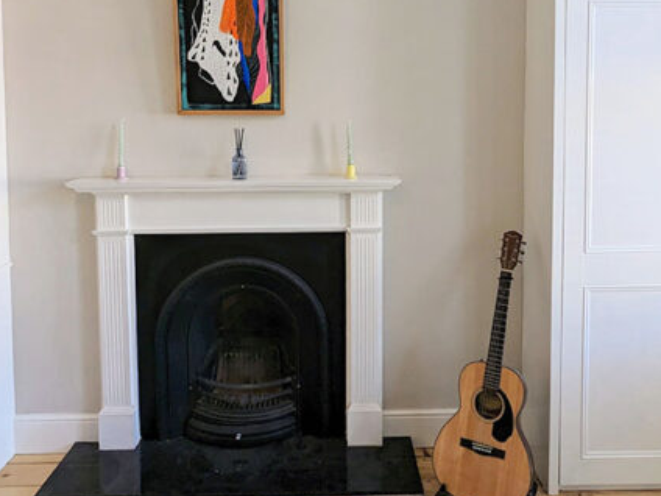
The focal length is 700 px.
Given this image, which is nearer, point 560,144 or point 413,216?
point 560,144

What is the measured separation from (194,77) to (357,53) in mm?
689

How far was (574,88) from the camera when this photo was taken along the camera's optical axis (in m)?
2.51

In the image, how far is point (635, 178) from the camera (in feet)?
8.37

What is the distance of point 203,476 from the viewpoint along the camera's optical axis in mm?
2769

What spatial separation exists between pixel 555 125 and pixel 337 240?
99cm

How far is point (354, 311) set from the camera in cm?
293

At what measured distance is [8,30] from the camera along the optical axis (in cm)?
285

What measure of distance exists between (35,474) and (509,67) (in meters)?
2.56

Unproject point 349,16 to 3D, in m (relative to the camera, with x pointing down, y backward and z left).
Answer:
(-0.97, -2.86, -0.08)

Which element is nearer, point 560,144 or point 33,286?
point 560,144

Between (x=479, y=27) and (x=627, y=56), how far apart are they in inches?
25.0

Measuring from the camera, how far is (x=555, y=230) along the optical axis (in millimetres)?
2582

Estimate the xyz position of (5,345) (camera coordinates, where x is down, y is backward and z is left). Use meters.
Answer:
(0.40, -2.99, 1.36)

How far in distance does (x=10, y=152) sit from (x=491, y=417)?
7.23ft

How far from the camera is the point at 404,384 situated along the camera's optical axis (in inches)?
122

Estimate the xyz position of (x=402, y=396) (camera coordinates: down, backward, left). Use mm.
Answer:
(645, -3116, -318)

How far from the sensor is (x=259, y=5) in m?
2.81

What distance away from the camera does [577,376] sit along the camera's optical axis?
2.66 m

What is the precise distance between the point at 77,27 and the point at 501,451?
235cm
